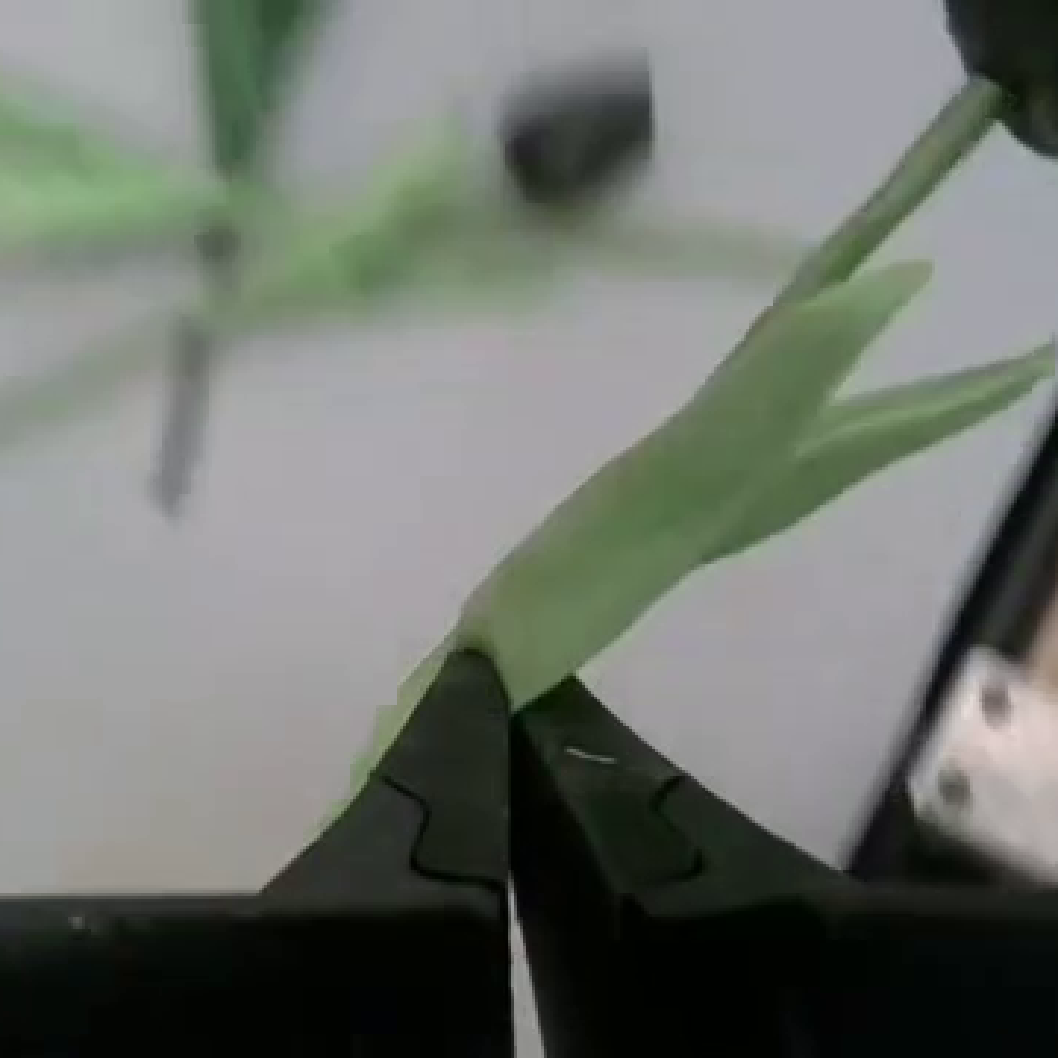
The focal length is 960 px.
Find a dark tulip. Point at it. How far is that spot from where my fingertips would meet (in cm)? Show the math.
Where the fingertips would meet: at (501, 694), depth ≈ 10.9 cm
Dark tulip: at (577, 127), depth ≈ 28.5 cm
Ahead = object depth - fingertip depth = 28.5 - 10.9 = 17.6 cm
Right of the fingertips ≈ 4.0 cm
Down from the fingertips ≈ -14.0 cm
Distance = √(ahead² + right² + down²) = √(17.6² + 4.0² + (-14.0)²) = 22.8 cm
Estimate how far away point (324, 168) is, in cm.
30.2
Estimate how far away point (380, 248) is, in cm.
30.3
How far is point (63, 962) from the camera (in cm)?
3.4
